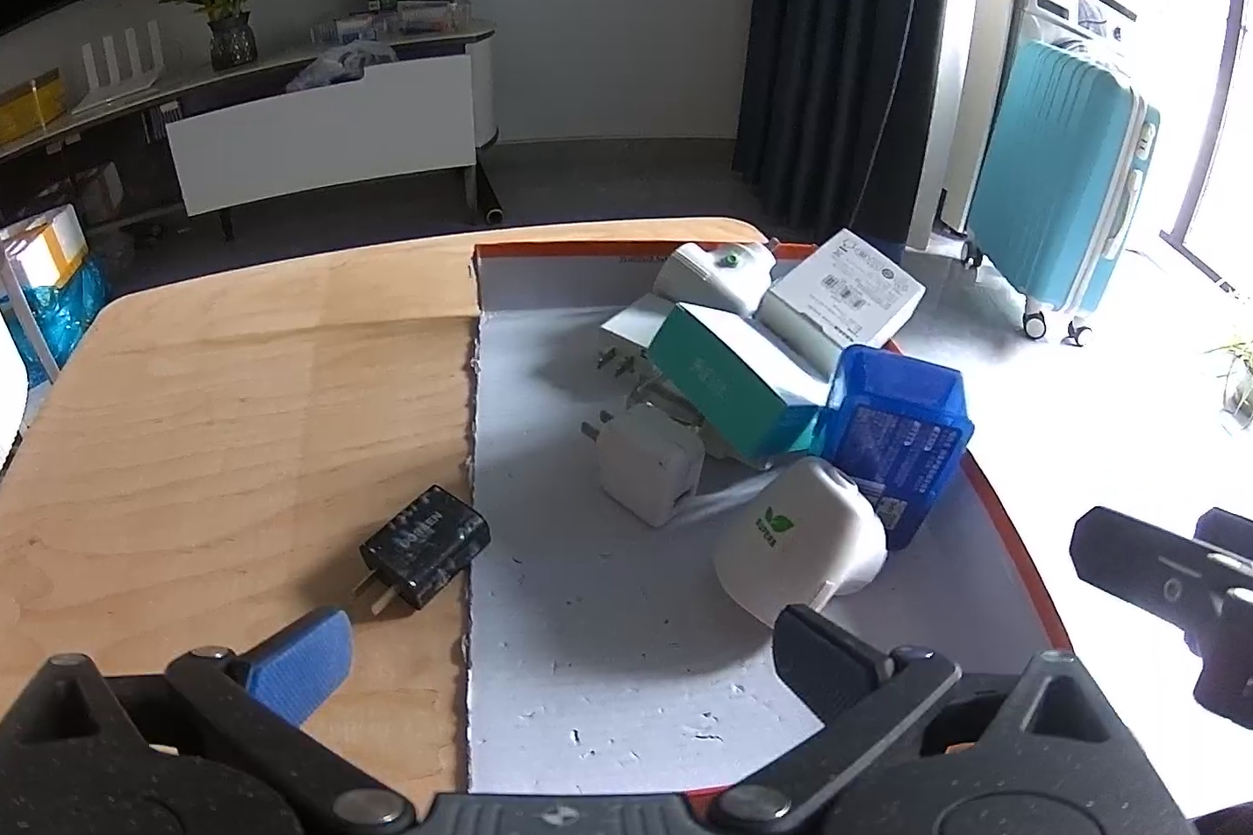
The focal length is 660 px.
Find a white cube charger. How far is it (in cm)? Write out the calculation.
Position in the image: (648, 469)
Edge pixels: (602, 426), (694, 492)
Span in pixels = sqrt((694 - 602)^2 + (492 - 426)^2) = 113 px
Real span ≈ 4.9 cm
Distance from the camera = focal length * real span / span in pixels = 660 * 4.9 / 113 = 28.6 cm
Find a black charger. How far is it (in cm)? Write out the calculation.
Position in the image: (425, 545)
Edge pixels: (388, 522), (445, 584)
Span in pixels = sqrt((445 - 388)^2 + (584 - 522)^2) = 84 px
Real span ≈ 3.6 cm
Distance from the camera = focal length * real span / span in pixels = 660 * 3.6 / 84 = 28.3 cm
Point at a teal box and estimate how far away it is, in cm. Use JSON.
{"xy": [730, 377], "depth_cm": 26.8}
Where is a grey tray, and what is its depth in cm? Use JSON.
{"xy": [612, 680], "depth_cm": 24.0}
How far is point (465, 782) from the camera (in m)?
0.209
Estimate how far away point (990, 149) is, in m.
1.179
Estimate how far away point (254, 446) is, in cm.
32.4
